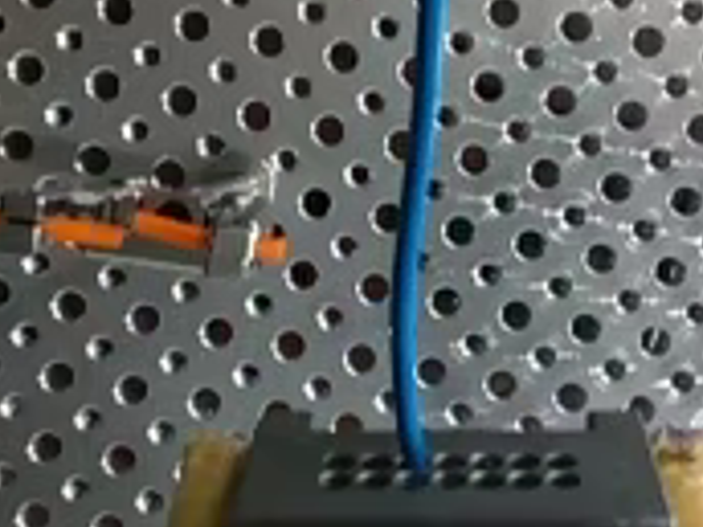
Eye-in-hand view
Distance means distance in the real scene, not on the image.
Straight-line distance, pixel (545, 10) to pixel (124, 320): 5.5 in.
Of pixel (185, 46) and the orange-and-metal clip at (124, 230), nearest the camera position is the orange-and-metal clip at (124, 230).
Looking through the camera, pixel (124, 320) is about 13.2 in away.
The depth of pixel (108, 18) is 13.1 in.
